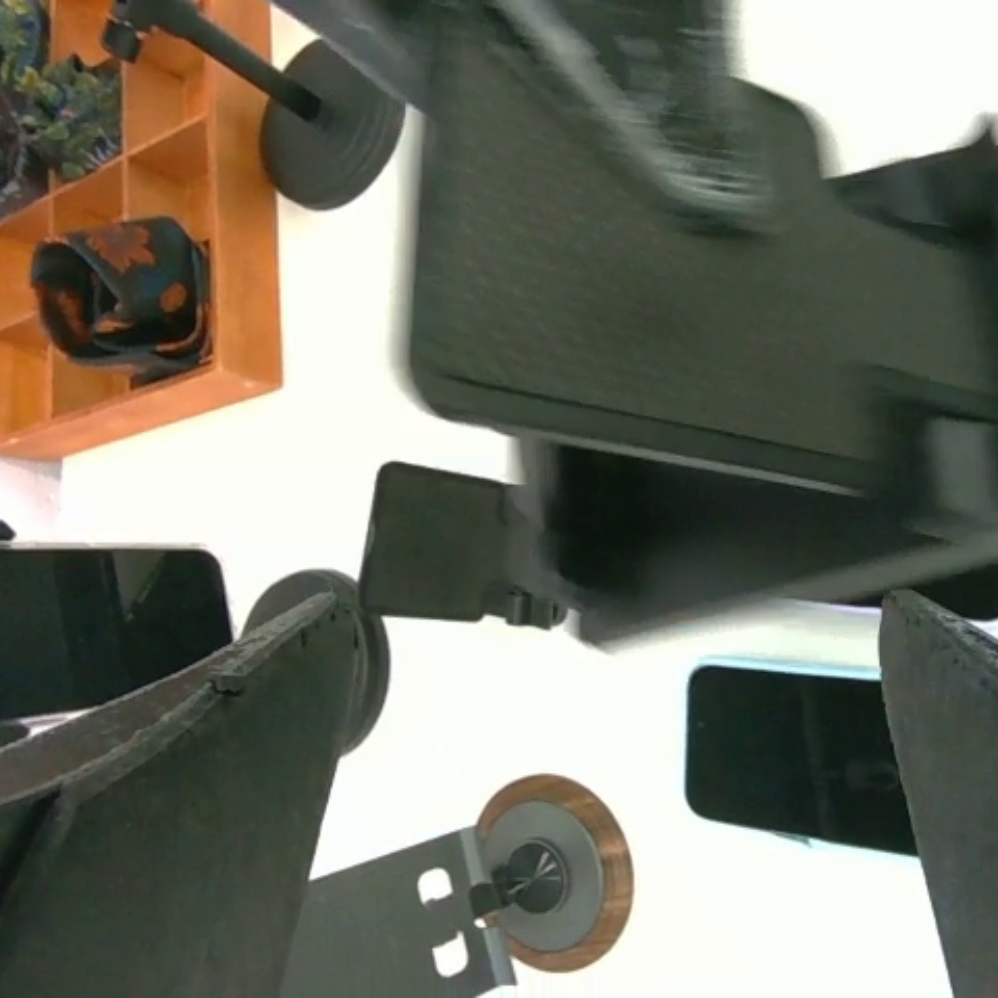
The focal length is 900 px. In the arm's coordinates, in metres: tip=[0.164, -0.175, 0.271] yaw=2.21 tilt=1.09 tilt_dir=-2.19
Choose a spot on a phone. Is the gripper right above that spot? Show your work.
Phone: pixel (793, 774)
Where the gripper would land: (694, 613)
Offset right in the picture ~ -0.059 m, after correcting for the viewing angle (in raw pixels, the point is right of the landing spot)
Offset up in the picture ~ -0.068 m
Picture right, in the arm's axes = (cos(yaw), sin(yaw)) = (cos(2.21), sin(2.21)) = (-0.597, 0.803)
Picture up, in the arm's axes = (-sin(yaw), cos(yaw)) = (-0.803, -0.597)
Move = offset right * picture right + offset up * picture up = -0.059 * (-0.597, 0.803) + (-0.068) * (-0.803, -0.597) = (0.090, -0.007) m
New position = tip + move = (0.164, -0.175) + (0.090, -0.007) = (0.254, -0.182) m
Length of the move = sqrt(0.090**2 + (-0.007)**2) = 0.090 m
Lined up (within 0.02 m)? 0.090 >= 0.02, so no
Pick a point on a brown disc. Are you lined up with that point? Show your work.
Brown disc: pixel (560, 791)
Where the gripper would land: (694, 613)
Offset right in the picture ~ -0.181 m
Offset up in the picture ~ -0.086 m
Picture right, in the arm's axes = (cos(yaw), sin(yaw)) = (cos(2.21), sin(2.21)) = (-0.597, 0.803)
Picture up, in the arm's axes = (-sin(yaw), cos(yaw)) = (-0.803, -0.597)
Move = offset right * picture right + offset up * picture up = -0.181 * (-0.597, 0.803) + (-0.086) * (-0.803, -0.597) = (0.177, -0.094) m
New position = tip + move = (0.164, -0.175) + (0.177, -0.094) = (0.341, -0.269) m
Length of the move = sqrt(0.177**2 + (-0.094)**2) = 0.200 m
Lined up (within 0.02 m)? 0.200 >= 0.02, so no
